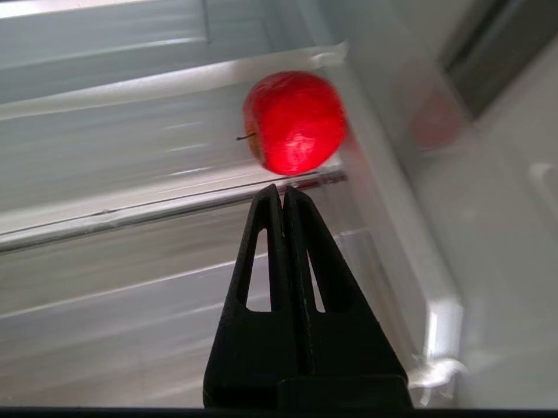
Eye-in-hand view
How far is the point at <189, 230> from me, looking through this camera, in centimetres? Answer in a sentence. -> The point at <189, 230> sits about 36.4 cm away.
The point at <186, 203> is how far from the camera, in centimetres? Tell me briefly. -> 35.9 cm.
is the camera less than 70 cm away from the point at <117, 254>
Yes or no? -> yes
